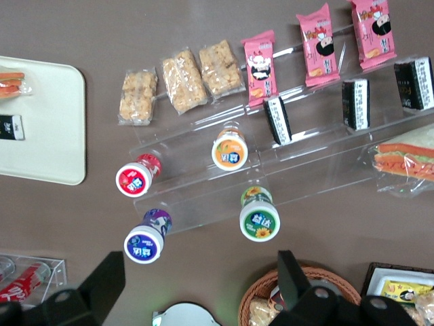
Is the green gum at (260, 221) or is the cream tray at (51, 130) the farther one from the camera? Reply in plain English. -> Measured from the camera, the farther of the green gum at (260, 221) and the cream tray at (51, 130) is the cream tray.
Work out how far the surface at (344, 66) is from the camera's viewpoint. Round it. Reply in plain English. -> The distance between the lens and the surface at (344, 66) is 0.50 meters.
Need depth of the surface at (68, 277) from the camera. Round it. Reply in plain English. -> The distance from the camera to the surface at (68, 277) is 0.69 meters.
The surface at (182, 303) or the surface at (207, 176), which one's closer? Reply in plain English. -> The surface at (207, 176) and the surface at (182, 303) differ in depth, and the closer of them is the surface at (207, 176).
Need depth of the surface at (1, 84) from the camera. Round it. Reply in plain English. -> The depth at the surface at (1, 84) is 0.53 meters.
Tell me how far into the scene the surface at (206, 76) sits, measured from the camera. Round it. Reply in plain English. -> From the look of it, the surface at (206, 76) is 0.49 meters from the camera.
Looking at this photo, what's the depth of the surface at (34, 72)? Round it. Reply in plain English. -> The distance between the camera and the surface at (34, 72) comes out to 0.56 meters.
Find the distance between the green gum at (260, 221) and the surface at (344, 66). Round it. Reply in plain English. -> Measured point to point, the green gum at (260, 221) and the surface at (344, 66) are 0.36 meters apart.
